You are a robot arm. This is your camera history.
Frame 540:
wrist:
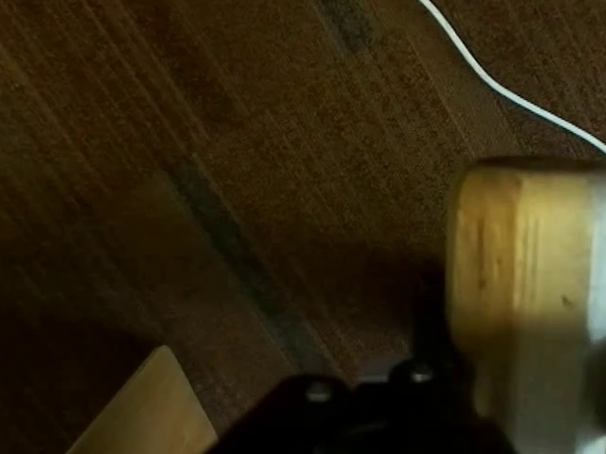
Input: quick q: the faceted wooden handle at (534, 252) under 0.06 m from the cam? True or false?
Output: False.
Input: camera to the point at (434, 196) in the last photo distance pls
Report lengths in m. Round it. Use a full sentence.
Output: The camera is separated from the point at (434, 196) in the last photo by 1.00 m.
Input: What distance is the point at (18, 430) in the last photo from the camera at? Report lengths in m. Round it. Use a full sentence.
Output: The camera's distance to the point at (18, 430) in the last photo comes out to 1.10 m.
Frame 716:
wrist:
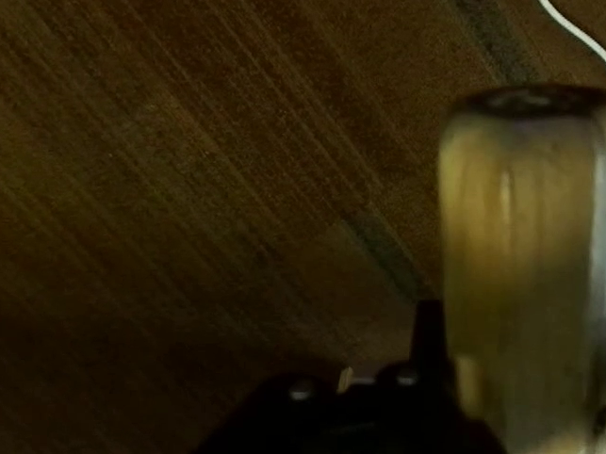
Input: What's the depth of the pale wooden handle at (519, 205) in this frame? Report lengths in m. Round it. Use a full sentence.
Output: The camera's distance to the pale wooden handle at (519, 205) comes out to 0.12 m.
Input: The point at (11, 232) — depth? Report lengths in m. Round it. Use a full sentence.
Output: Seen from the camera, the point at (11, 232) lies at a depth of 1.12 m.
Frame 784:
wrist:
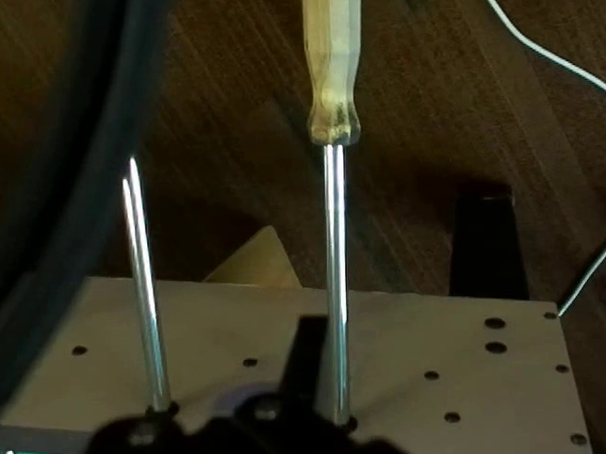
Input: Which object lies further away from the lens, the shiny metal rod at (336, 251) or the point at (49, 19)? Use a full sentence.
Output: In terms of distance to the camera, between the shiny metal rod at (336, 251) and the point at (49, 19) the larger belongs to the point at (49, 19).
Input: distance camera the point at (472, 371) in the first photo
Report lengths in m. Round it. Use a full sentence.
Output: Seen from the camera, the point at (472, 371) in the first photo lies at a depth of 0.14 m.
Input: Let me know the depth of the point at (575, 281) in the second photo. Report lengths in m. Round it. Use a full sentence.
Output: The point at (575, 281) in the second photo has a depth from the camera of 0.12 m.
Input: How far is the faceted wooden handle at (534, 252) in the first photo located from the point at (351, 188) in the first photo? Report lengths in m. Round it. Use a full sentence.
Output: The actual distance between the faceted wooden handle at (534, 252) in the first photo and the point at (351, 188) in the first photo is close to 0.88 m.
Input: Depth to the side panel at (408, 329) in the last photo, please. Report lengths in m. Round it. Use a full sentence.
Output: Relative to the camera, the side panel at (408, 329) in the last photo sits at a depth of 0.70 m.
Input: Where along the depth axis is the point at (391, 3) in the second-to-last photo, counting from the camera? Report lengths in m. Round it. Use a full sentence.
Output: The estimated depth of the point at (391, 3) in the second-to-last photo from the camera is 0.93 m.
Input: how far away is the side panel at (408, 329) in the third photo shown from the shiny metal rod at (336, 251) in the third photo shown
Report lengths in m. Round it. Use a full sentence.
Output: The shiny metal rod at (336, 251) in the third photo shown and the side panel at (408, 329) in the third photo shown are 0.24 m apart.
